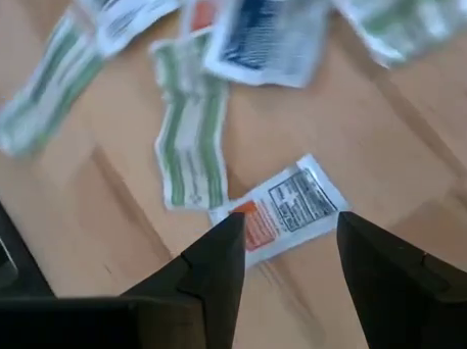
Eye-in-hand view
In this image, is the white-and-orange sachet at pixel (x=284, y=210) less than 2 centimetres from the tips of the fingers? no
